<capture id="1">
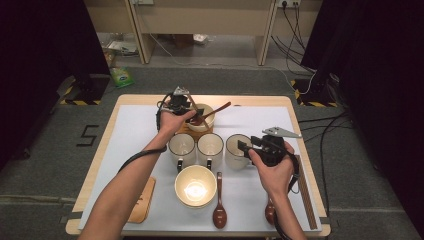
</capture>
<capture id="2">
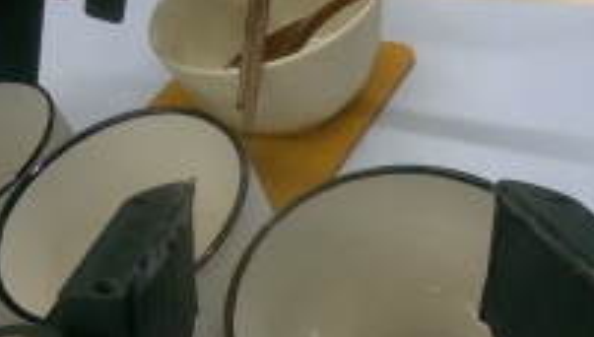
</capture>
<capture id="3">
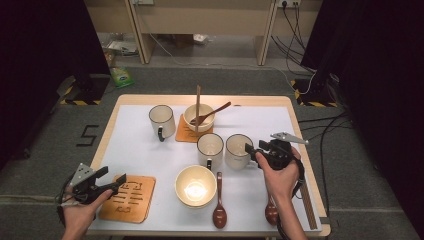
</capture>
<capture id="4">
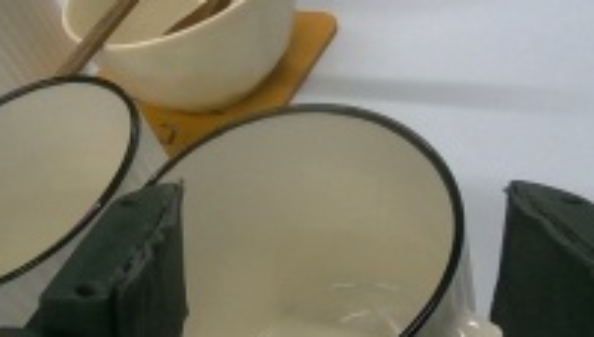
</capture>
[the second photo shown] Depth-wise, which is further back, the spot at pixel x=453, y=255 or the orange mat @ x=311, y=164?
the orange mat @ x=311, y=164
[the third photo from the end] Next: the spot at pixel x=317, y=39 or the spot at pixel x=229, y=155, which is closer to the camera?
the spot at pixel x=229, y=155
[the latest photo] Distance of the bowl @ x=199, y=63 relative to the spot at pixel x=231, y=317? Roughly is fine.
roughly 123 mm
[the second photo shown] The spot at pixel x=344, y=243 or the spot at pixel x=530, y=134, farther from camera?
the spot at pixel x=530, y=134
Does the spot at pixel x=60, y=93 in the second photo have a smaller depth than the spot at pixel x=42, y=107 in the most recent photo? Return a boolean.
false
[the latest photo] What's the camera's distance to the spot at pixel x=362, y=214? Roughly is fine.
roughly 202 mm
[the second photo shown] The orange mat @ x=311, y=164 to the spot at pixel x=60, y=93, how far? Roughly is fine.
roughly 207 mm
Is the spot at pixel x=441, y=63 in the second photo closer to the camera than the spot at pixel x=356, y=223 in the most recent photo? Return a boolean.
false
